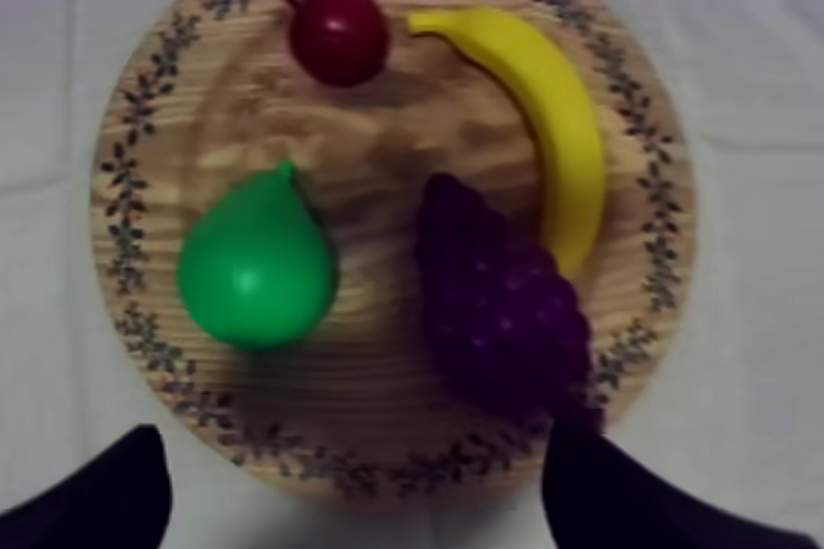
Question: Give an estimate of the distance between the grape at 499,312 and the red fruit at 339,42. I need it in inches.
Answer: Estimated: 5.4 in.

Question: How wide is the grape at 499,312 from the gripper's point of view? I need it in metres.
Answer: About 0.061 m across.

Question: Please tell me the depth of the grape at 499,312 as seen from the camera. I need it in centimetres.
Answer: It's about 24.4 cm away.

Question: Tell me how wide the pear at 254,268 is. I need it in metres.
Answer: It measures about 0.063 m.

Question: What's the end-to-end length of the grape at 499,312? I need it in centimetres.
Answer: Maybe 11.1 cm.

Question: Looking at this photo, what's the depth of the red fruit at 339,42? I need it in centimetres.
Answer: I'd say 25.9 cm.

